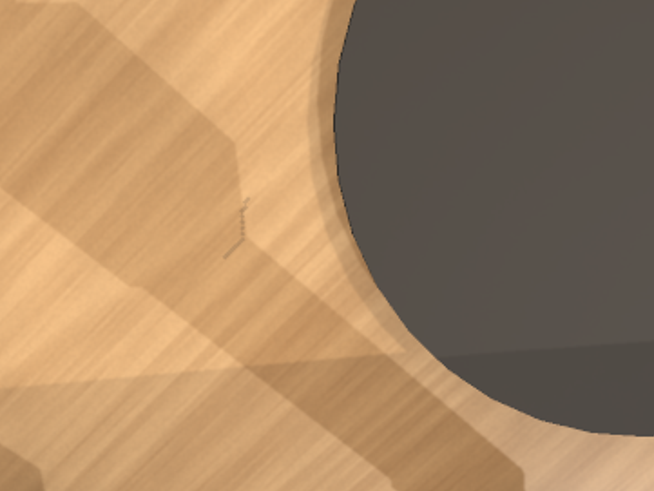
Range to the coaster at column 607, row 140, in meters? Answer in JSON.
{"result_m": 0.141}
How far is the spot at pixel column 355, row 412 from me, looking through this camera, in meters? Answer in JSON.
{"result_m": 0.149}
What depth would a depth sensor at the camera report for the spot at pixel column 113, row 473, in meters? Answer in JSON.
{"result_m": 0.148}
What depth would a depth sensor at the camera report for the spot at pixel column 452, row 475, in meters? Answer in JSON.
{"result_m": 0.152}
